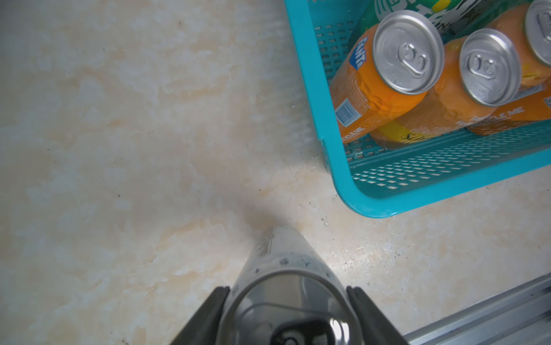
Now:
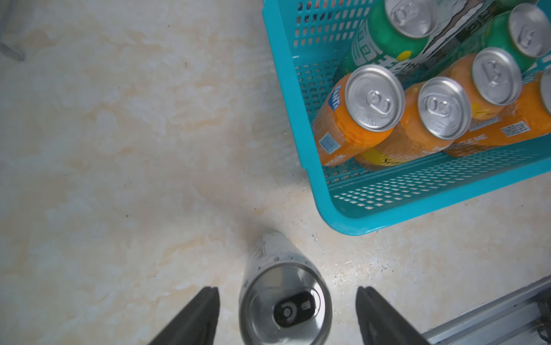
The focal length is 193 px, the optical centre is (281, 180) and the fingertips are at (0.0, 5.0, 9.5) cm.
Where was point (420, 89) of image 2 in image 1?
[462, 44]
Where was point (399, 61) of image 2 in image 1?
[434, 12]
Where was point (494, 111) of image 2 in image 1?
[545, 74]
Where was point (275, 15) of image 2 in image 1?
out of view
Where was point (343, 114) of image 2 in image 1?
[369, 73]
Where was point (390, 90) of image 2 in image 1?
[426, 44]
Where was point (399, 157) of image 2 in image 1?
[425, 131]
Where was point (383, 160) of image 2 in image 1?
[404, 135]
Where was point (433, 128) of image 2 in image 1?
[475, 93]
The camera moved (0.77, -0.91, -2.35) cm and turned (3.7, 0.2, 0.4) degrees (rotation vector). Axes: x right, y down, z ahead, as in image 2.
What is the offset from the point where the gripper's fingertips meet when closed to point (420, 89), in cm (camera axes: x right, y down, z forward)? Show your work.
Same point in image 1: (462, 44)
Lens distortion: small
Corrected for the turn = (462, 44) rotated by (-3.7, -0.2, -0.4) degrees = (452, 61)
Shift in x = 452 - 420 = 32 px
Pixels from centre = 452 - 281 = 171 px
Depth = (focal length × move right - pixels from centre × move ahead) / shift = (193 × 0.77 - 171 × (-2.35)) / 32 = (148.61 - (-401.85)) / 32 = 550.46 / 32 = 17.2 cm
Right of the camera ≈ 12.4 cm
Down from the camera ≈ -7.6 cm
From the fingertips = (right, down, depth) - fingertips = (12.4, -7.6, 17.2) - (0.0, 5.0, 9.5) = (12.4, -12.6, 7.7) cm
Between the fingers? no
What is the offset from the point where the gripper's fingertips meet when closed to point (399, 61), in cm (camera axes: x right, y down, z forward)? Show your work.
Same point in image 1: (434, 12)
Lens distortion: small
Corrected for the turn = (434, 12) rotated by (-3.7, -0.2, -0.4) degrees = (424, 32)
Shift in y = 32 - 61 = -29 px
Pixels from centre = 32 - 180 = -148 px
Depth = (focal length × move down - pixels from centre × move ahead) / shift = (193 × (-0.91) - (-148) × (-2.35)) / (-29) = (-175.63 - 347.8) / (-29) = -523.43 / (-29) = 18.0 cm
Right of the camera ≈ 11.0 cm
Down from the camera ≈ -10.4 cm
From the fingertips = (right, down, depth) - fingertips = (11.0, -10.4, 18.0) - (0.0, 5.0, 9.5) = (11.0, -15.4, 8.5) cm
Between the fingers? no
